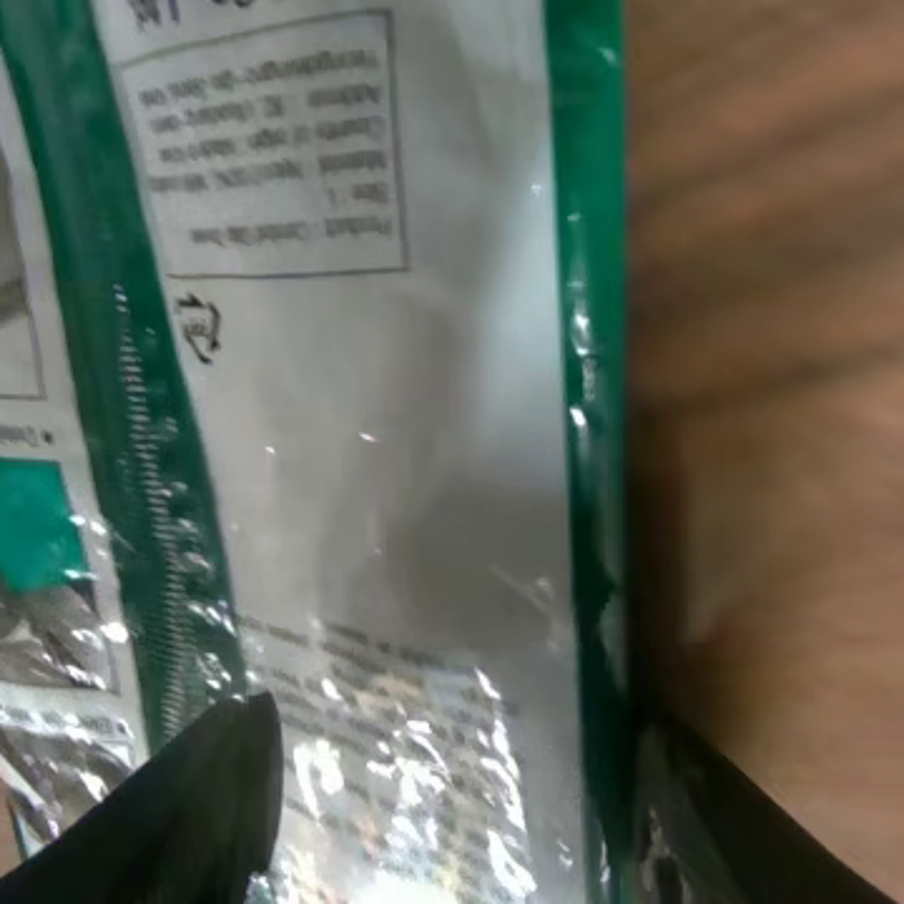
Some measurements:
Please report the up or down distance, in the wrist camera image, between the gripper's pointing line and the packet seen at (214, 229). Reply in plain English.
Around 2.2 in up, I think.
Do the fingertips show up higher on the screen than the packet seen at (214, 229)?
No.
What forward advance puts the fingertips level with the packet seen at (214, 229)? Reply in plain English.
The packet seen at (214, 229) is 0.6 in ahead.
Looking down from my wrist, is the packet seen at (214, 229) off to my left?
yes
